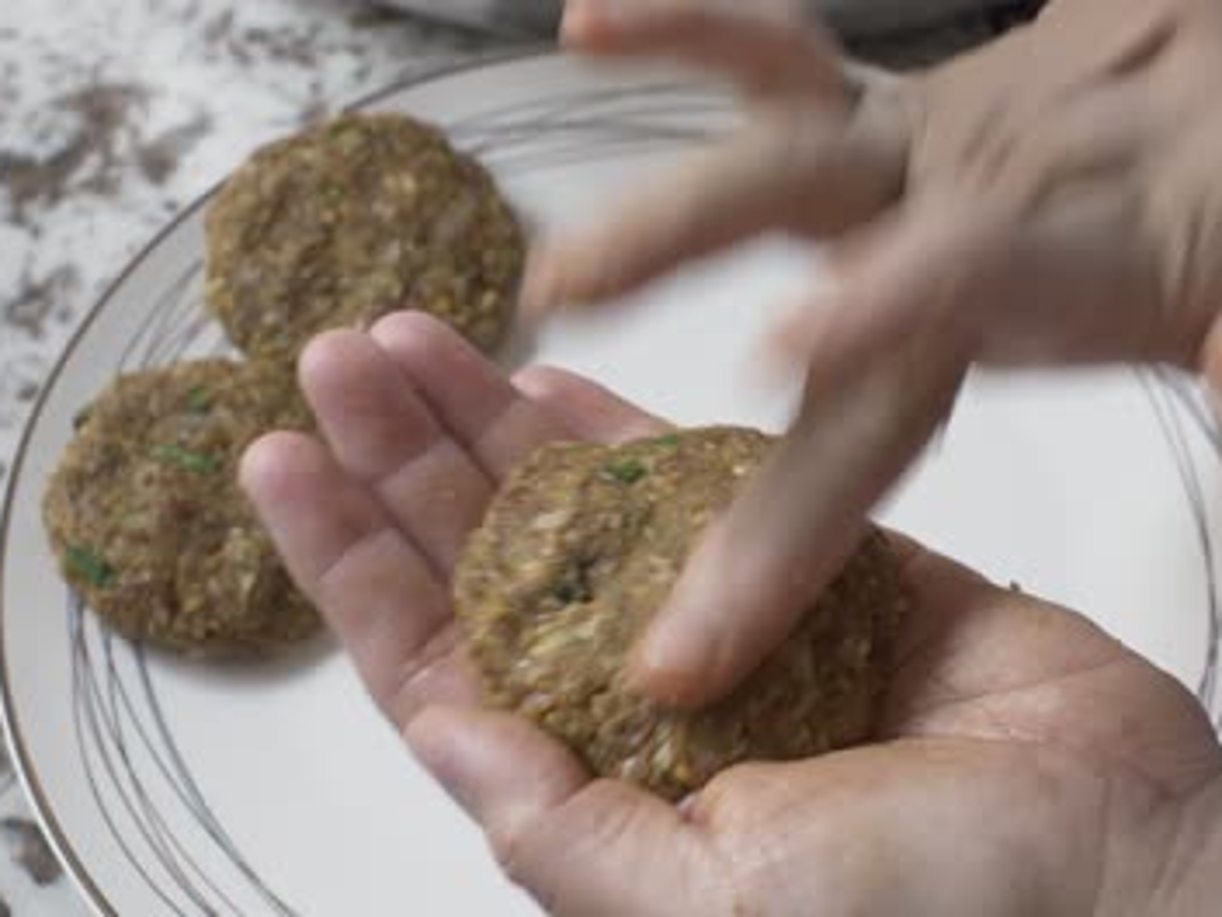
Prompt: Tell me how wide the flat patty at <619, 578> is. (in mm)
Response: 63 mm

Prompt: What's the z-distance of the flat patty at <619, 578> from the camera (mm)?
Response: 384 mm

